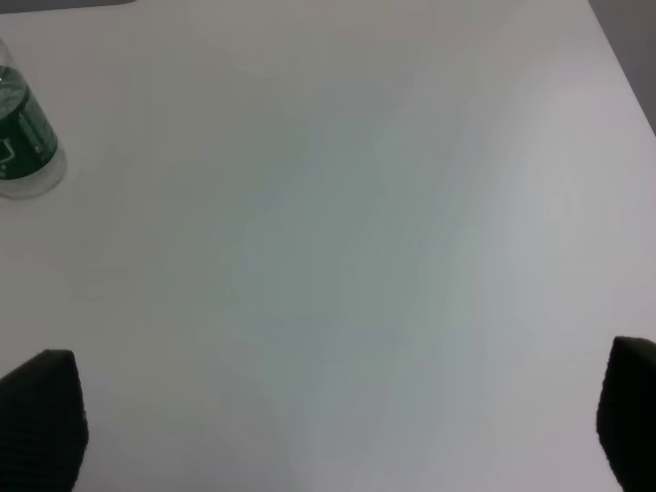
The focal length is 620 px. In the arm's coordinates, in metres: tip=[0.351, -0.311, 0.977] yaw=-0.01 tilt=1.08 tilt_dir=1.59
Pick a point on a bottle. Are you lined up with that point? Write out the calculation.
Bottle: pixel (33, 158)
Where the gripper would land if lowered vertically: below the image
Gap right in the image ≈ -0.181 m
Gap up in the image ≈ 0.221 m
Image right, in the arm's axes = (cos(yaw), sin(yaw)) = (cos(-0.01), sin(-0.01)) = (1.000, -0.010)
Image up, in the arm's axes = (-sin(yaw), cos(yaw)) = (0.010, 1.000)
Move = gap right × image right + gap up × image up = -0.181 × (1.000, -0.010) + 0.221 × (0.010, 1.000) = (-0.179, 0.223) m
New position = tip + move = (0.351, -0.311) + (-0.179, 0.223) = (0.172, -0.088) m
Distance to move = √((-0.179)² + 0.223²) = 0.286 m
Lined up (within 0.02 m)? 0.286 ≥ 0.02, so no
